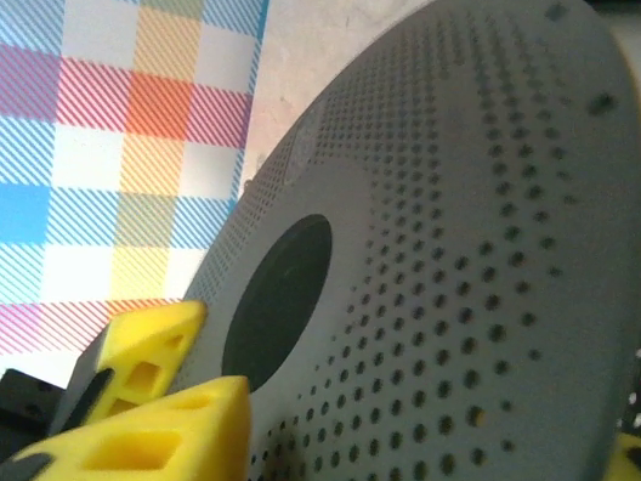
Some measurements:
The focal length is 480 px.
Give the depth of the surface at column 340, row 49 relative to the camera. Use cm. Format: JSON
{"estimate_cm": 50.3}
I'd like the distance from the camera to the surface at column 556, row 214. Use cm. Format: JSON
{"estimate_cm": 6.0}
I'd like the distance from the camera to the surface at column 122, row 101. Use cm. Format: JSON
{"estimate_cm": 66.9}
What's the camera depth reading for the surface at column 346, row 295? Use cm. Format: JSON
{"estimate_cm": 9.2}
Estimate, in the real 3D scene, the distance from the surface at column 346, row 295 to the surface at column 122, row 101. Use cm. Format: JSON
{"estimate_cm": 67.6}
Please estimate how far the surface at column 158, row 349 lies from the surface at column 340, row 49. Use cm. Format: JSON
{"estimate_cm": 42.0}
